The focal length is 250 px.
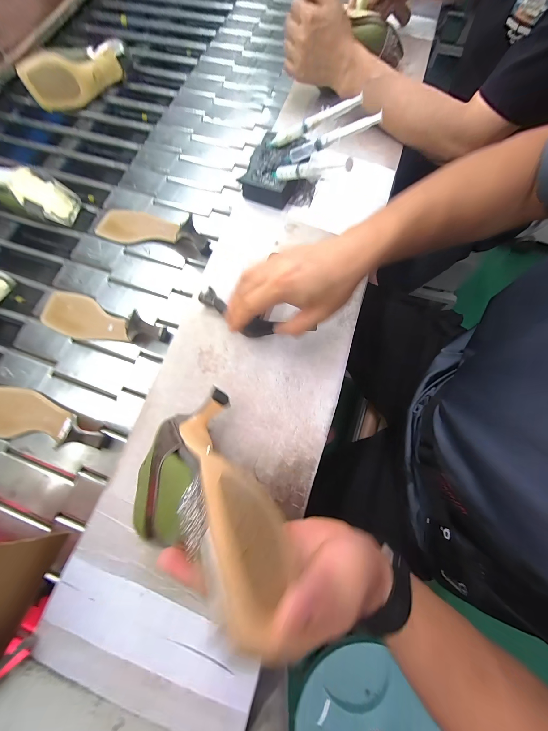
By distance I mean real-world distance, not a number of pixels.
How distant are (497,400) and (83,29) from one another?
1.38 metres

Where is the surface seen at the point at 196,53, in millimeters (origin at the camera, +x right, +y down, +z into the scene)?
(-204, -817, 668)

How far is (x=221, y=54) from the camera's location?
0.67m

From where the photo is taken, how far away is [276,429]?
0.34m

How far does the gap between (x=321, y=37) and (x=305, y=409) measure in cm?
59.3

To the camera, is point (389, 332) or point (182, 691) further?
point (389, 332)

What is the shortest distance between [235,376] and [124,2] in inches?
50.52

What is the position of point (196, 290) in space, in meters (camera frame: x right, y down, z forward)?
(-0.140, -0.135, 0.461)

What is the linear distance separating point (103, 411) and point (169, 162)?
541 mm

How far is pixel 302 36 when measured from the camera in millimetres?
422

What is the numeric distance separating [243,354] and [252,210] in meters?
0.27

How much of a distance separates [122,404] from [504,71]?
2.500 feet

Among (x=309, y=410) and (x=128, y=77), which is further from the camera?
(x=128, y=77)

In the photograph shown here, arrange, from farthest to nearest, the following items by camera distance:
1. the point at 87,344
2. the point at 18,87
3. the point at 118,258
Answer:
the point at 18,87
the point at 118,258
the point at 87,344

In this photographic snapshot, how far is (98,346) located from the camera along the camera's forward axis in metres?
0.44

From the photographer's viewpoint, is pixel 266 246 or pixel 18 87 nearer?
pixel 266 246

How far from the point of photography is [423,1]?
1.873 feet

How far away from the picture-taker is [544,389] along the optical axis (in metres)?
0.21

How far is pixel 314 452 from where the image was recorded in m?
0.33

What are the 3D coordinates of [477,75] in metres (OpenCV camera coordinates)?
(0.442, -0.633, 0.555)

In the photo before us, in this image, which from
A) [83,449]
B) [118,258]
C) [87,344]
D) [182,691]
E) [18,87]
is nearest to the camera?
[182,691]

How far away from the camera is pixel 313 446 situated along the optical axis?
13.04 inches

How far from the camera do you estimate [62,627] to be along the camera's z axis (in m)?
0.28
